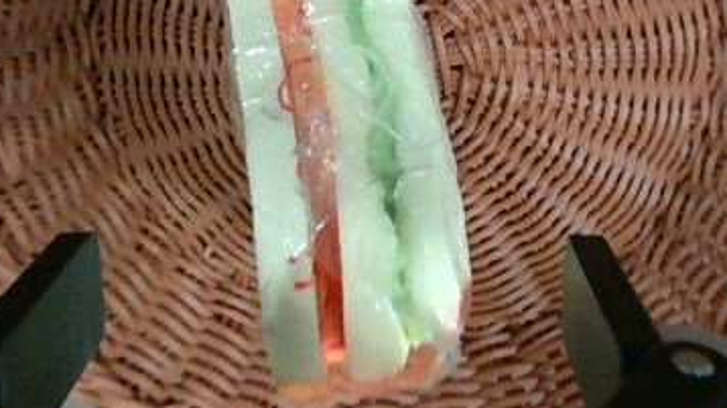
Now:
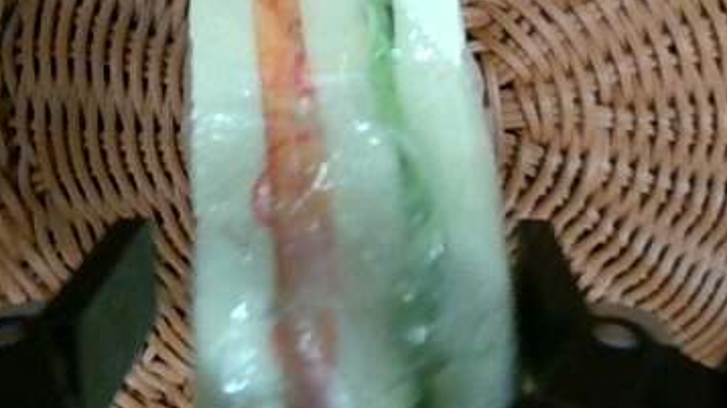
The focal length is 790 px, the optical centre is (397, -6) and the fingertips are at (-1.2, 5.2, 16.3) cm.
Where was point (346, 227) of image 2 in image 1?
[338, 107]
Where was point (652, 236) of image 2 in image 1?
[566, 139]
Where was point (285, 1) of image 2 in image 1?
out of view
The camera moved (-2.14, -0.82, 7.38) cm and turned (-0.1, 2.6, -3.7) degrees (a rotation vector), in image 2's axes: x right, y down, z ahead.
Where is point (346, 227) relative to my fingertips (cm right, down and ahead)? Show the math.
In image 1: (338, 107)
Lens distortion: small
With the camera's turn undone = (338, 107) rotated by (0.1, -2.6, 3.7) degrees = (295, 101)
Shift in y = 101 − 227 = -126 px
Pixels from centre = 101 − (-6) = 107 px
Depth = (focal length × move down − pixels from centre × move ahead) ÷ shift = (790 × (-0.82) − 107 × 7.38) ÷ (-126) = (-647.8 − 789.66) ÷ (-126) = -1437.46 ÷ (-126) = 11.4 cm
Right of the camera = (x − centre x) × depth ÷ focal length = (346 − 397) × 11.4 ÷ 790 = -0.7 cm
Down from the camera = (y − centre y) × depth ÷ focal length = (227 − (-6)) × 11.4 ÷ 790 = 3.4 cm
Offset = (right, down, depth) − fingertips = (-0.7, 3.4, 11.4) − (-1.2, 5.2, 16.3) = (0.5, -1.8, -4.9) cm
Would the fingertips close on that exact spot? no
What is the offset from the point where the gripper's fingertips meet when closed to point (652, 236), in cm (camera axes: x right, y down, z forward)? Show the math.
In image 1: (566, 139)
Lens distortion: small
With the camera's turn undone = (566, 139) rotated by (0.1, -2.6, 3.7) degrees = (519, 146)
Shift in x = 519 − 652 = -133 px
Pixels from centre = 519 − 397 = 122 px
Depth = (focal length × move right − pixels from centre × move ahead) ÷ shift = (790 × (-2.14) − 122 × 7.38) ÷ (-133) = (-1690.6 − 900.36) ÷ (-133) = -2590.96 ÷ (-133) = 19.5 cm
Right of the camera = (x − centre x) × depth ÷ focal length = (652 − 397) × 19.5 ÷ 790 = 6.3 cm
Down from the camera = (y − centre y) × depth ÷ focal length = (236 − (-6)) × 19.5 ÷ 790 = 6.0 cm
Offset = (right, down, depth) − fingertips = (6.3, 6.0, 19.5) − (-1.2, 5.2, 16.3) = (7.5, 0.8, 3.2) cm
Would the fingertips close on that exact spot? no
